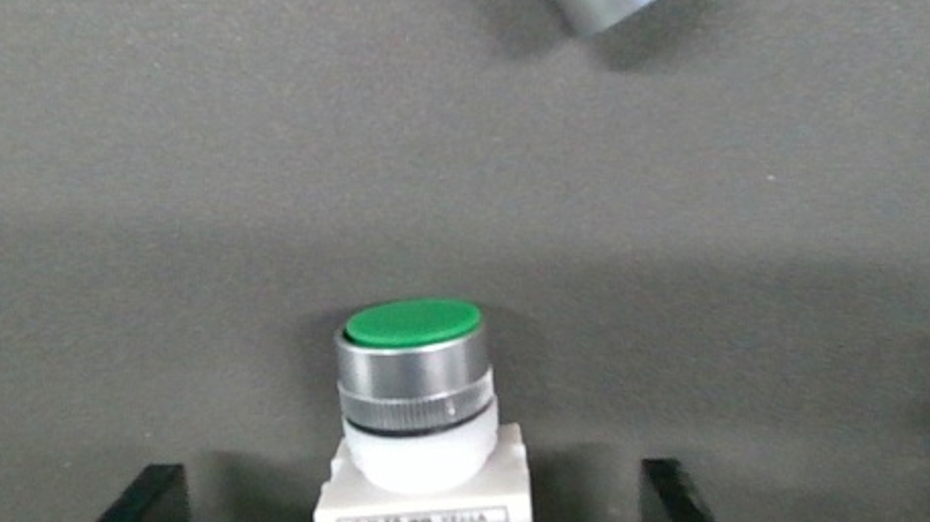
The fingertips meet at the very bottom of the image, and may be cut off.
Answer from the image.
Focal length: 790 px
In the end effector frame, the vertical misalignment between the approach axis and the green button at (x=415, y=502) is 1.7 centimeters up.
From the look of it, the green button at (x=415, y=502) is 13.3 centimeters from the camera.
